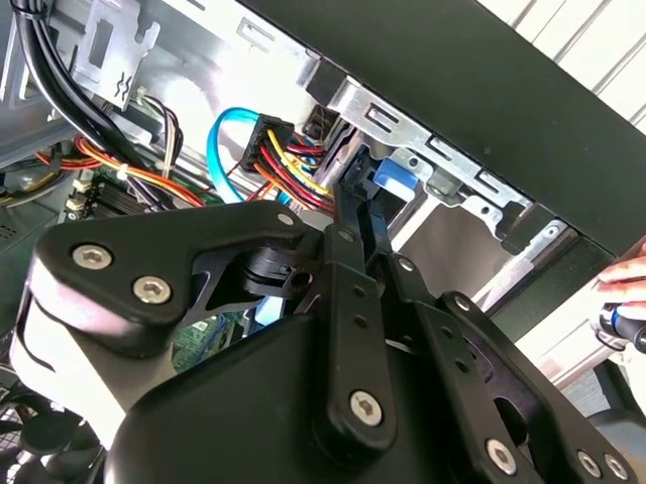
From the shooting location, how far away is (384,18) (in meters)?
0.113

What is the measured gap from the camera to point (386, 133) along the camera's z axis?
13.5 cm

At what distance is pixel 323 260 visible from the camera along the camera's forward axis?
4.26 inches

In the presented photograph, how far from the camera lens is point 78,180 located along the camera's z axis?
29.9 centimetres

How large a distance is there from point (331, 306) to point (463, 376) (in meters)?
0.031

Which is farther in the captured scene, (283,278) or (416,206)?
(416,206)

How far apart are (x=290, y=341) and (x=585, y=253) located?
125mm

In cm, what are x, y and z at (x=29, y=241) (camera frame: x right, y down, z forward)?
(-23.9, 0.1, 32.3)

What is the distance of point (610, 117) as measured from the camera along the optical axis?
12.3 cm

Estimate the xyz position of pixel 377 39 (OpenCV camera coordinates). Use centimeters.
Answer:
(1.6, -5.9, 11.6)

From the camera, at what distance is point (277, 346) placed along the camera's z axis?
0.255 ft

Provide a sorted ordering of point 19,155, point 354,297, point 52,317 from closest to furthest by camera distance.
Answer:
1. point 52,317
2. point 354,297
3. point 19,155

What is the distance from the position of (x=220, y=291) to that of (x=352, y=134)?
0.091 metres

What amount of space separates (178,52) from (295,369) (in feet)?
0.913

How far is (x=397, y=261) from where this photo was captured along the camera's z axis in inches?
5.01

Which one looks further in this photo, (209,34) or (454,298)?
(209,34)

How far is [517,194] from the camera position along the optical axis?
0.142 meters

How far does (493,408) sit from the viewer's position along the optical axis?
76 millimetres

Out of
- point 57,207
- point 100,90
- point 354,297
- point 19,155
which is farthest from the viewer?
point 57,207

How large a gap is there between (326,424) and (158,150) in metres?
0.299

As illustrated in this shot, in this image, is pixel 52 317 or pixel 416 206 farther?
pixel 416 206

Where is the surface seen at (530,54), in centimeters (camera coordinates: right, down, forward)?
(6.1, -5.4, 11.6)
